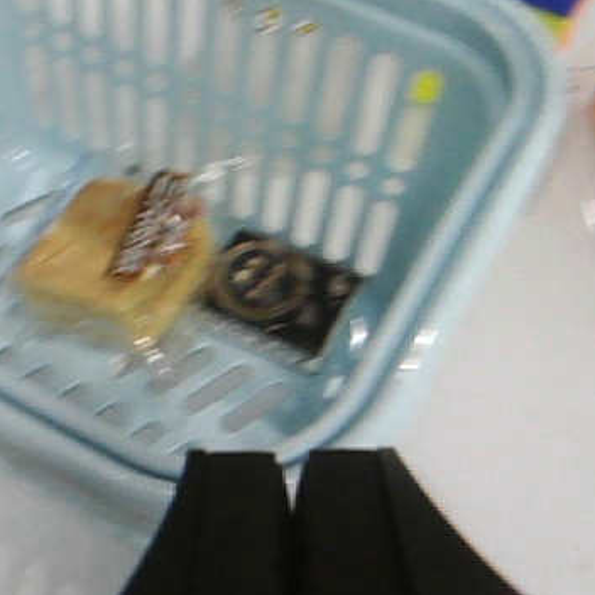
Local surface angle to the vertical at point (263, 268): 88 degrees
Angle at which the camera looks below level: 57 degrees
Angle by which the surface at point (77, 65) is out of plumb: 5 degrees
